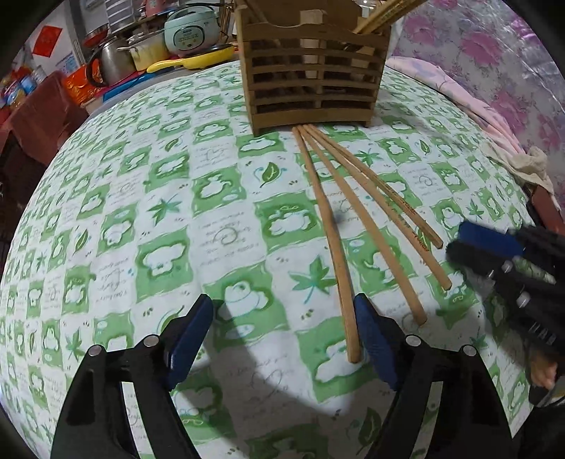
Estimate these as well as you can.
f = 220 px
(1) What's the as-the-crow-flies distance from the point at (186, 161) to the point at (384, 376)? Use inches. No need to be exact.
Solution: Estimated: 9 in.
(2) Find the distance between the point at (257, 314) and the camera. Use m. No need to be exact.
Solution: Approximately 0.12 m.
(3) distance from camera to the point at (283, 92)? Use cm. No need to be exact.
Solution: About 17 cm.
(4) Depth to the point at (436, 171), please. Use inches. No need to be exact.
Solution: Close to 7 in.
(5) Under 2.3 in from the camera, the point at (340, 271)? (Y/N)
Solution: N
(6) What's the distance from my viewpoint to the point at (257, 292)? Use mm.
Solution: Around 122 mm.
